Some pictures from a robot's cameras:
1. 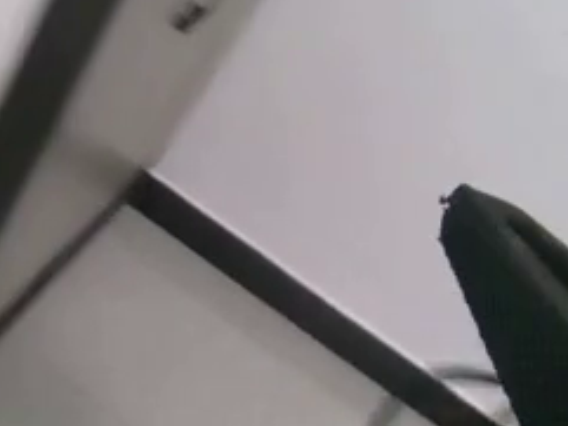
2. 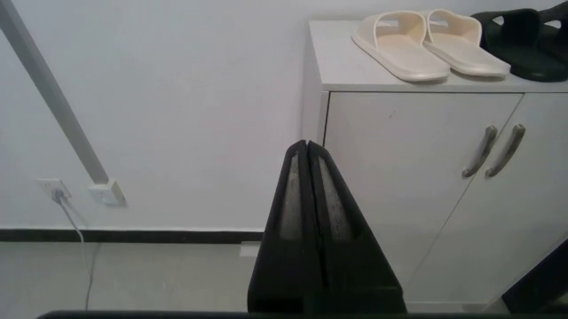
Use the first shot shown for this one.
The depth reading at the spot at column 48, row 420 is 92 cm.
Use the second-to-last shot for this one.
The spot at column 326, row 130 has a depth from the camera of 121 cm.
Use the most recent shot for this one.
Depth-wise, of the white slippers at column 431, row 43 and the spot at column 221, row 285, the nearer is the white slippers at column 431, row 43.
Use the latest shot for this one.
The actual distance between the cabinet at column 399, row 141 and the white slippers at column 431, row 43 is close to 14 cm.
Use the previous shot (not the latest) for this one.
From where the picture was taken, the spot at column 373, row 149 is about 121 cm away.
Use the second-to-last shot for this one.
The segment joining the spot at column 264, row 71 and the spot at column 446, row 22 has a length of 25 cm.
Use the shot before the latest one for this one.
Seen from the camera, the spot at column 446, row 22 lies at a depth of 113 cm.
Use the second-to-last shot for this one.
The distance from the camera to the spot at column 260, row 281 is 133 cm.
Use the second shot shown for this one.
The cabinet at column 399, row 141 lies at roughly 37 cm from the camera.
